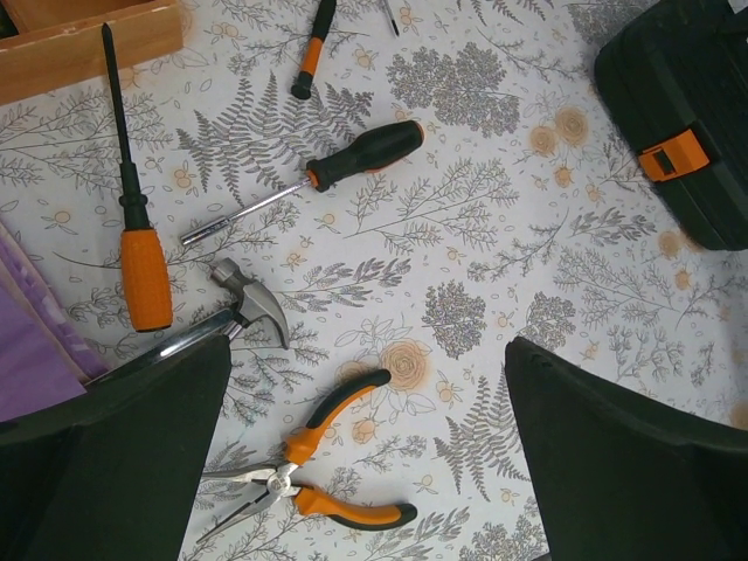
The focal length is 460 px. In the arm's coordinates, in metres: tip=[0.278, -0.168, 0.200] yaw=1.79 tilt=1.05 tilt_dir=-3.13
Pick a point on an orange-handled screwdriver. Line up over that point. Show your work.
Orange-handled screwdriver: pixel (146, 286)
Spot straight below the gripper: (285, 348)
Error right in the picture ≈ -0.088 m
Error up in the picture ≈ 0.036 m
Picture right, in the arm's axes = (cos(yaw), sin(yaw)) = (cos(1.79), sin(1.79)) = (-0.217, 0.976)
Picture up, in the arm's axes = (-sin(yaw), cos(yaw)) = (-0.976, -0.217)
Move = error right * picture right + error up * picture up = -0.088 * (-0.217, 0.976) + 0.036 * (-0.976, -0.217) = (-0.016, -0.094) m
New position = tip + move = (0.278, -0.168) + (-0.016, -0.094) = (0.262, -0.262) m
Distance to move = sqrt((-0.016)^2 + (-0.094)^2) = 0.095 m
Lined up before moving (within 0.02 m)? 0.095 >= 0.02, so no
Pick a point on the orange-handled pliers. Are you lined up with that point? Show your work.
Orange-handled pliers: pixel (312, 501)
Spot straight below the gripper: (285, 348)
Error right in the picture ≈ 0.019 m
Error up in the picture ≈ -0.103 m
Picture right, in the arm's axes = (cos(yaw), sin(yaw)) = (cos(1.79), sin(1.79)) = (-0.217, 0.976)
Picture up, in the arm's axes = (-sin(yaw), cos(yaw)) = (-0.976, -0.217)
Move = error right * picture right + error up * picture up = 0.019 * (-0.217, 0.976) + (-0.103) * (-0.976, -0.217) = (0.096, 0.041) m
New position = tip + move = (0.278, -0.168) + (0.096, 0.041) = (0.374, -0.127) m
Distance to move = sqrt(0.096^2 + 0.041^2) = 0.104 m
Lined up (within 0.02 m)? 0.104 >= 0.02, so no
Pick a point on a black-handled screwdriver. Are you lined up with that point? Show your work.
Black-handled screwdriver: pixel (386, 145)
Spot straight below the gripper: (285, 348)
Error right in the picture ≈ 0.067 m
Error up in the picture ≈ 0.149 m
Picture right, in the arm's axes = (cos(yaw), sin(yaw)) = (cos(1.79), sin(1.79)) = (-0.217, 0.976)
Picture up, in the arm's axes = (-sin(yaw), cos(yaw)) = (-0.976, -0.217)
Move = error right * picture right + error up * picture up = 0.067 * (-0.217, 0.976) + 0.149 * (-0.976, -0.217) = (-0.160, 0.033) m
New position = tip + move = (0.278, -0.168) + (-0.160, 0.033) = (0.118, -0.135) m
Distance to move = sqrt((-0.160)^2 + 0.033^2) = 0.163 m
Lined up (within 0.02 m)? 0.163 >= 0.02, so no
